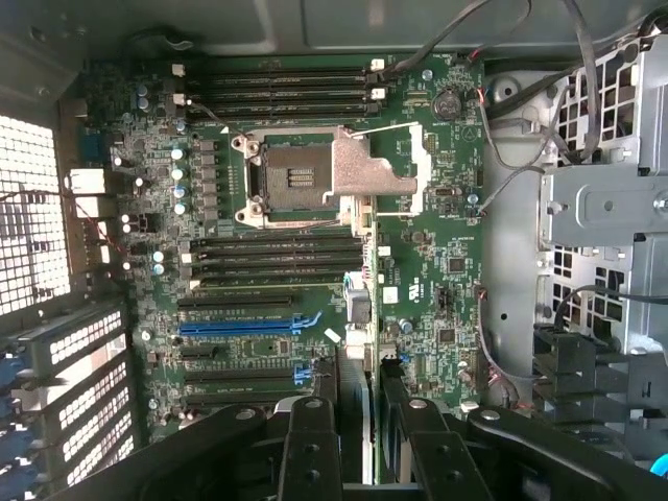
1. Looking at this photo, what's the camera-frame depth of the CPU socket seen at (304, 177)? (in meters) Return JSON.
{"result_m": 0.316}
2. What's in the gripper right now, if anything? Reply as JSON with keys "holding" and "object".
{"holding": true, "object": "green circuit board seen edge-on, with a metal bracket at its far end"}
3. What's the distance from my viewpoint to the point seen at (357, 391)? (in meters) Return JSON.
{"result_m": 0.133}
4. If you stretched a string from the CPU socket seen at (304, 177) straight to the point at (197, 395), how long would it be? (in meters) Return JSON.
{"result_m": 0.197}
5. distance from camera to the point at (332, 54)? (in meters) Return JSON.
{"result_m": 0.306}
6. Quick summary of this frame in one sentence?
A black gripper is reaching into an open metal computer case, over a green motherboard with slots, cables and a socket.
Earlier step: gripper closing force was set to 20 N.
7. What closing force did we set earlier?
The closing force was set to 20 N.
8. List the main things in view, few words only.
motherboard, CPU socket, memory slots, expansion slots, cables, metal case, gripper
